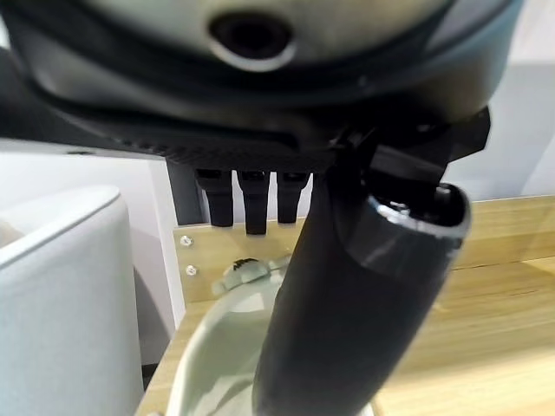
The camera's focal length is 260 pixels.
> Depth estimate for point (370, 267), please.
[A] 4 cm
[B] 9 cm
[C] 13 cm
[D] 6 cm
[D]
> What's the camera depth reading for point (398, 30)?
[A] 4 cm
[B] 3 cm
[A]
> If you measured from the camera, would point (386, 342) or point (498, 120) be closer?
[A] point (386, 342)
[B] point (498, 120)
[A]
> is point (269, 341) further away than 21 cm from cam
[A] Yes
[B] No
[B]
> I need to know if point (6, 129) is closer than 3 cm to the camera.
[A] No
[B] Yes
[A]
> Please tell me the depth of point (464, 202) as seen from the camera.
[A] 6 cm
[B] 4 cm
[A]
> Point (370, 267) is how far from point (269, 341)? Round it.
5 cm.
